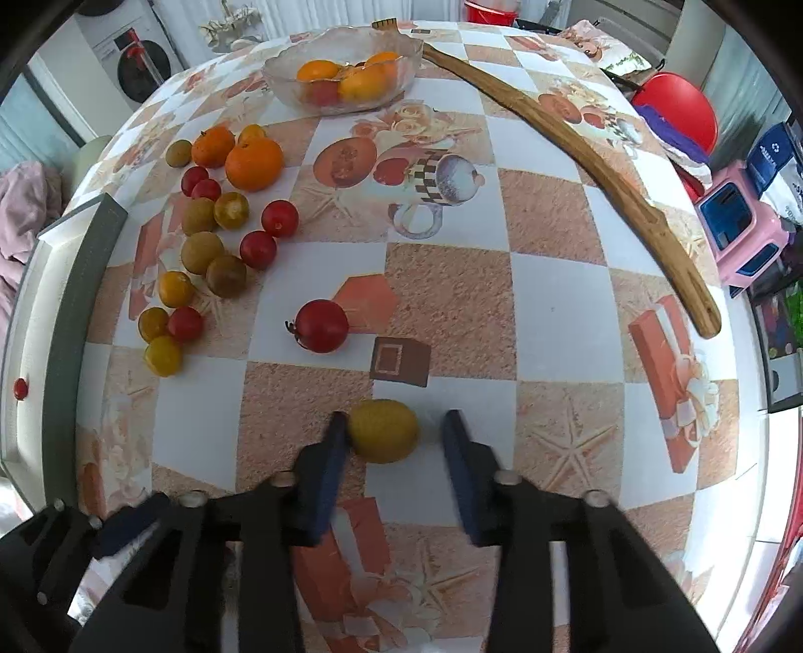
The yellow fruit is roughly 1.1 in across.
In this image, the depth of the yellow fruit is roughly 4.3 in.
